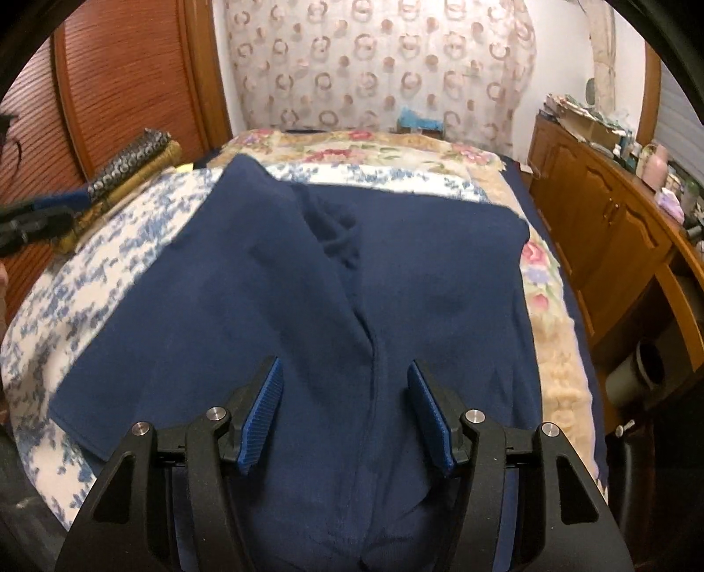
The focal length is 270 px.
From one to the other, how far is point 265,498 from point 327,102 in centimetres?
223.6

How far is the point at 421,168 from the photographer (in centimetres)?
96.5

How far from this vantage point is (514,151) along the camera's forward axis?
1568 mm

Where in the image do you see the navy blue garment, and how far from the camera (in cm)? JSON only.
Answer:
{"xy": [308, 282], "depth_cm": 15.0}

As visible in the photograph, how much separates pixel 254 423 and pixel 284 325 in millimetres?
67

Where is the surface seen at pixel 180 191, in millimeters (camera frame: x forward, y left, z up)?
(338, 252, 153)

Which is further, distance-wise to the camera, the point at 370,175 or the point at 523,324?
the point at 370,175

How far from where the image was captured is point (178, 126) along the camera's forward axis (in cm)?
94.7

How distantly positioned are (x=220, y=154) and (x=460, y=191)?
1.278 metres

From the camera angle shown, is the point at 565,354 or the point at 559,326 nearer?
the point at 565,354

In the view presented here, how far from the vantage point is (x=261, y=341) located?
5.19 inches

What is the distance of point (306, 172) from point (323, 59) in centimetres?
191.3

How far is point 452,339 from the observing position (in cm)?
12.8

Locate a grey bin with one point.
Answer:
(638,374)

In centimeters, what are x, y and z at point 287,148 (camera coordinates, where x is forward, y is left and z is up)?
(120.0, 29.1, 71.8)

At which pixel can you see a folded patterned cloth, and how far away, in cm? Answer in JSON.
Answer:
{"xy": [132, 159], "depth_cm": 32.3}

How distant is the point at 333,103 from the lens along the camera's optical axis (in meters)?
1.699

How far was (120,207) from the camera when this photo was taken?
33.6 cm

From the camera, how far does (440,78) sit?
4.503 ft

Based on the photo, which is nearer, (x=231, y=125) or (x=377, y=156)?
(x=377, y=156)
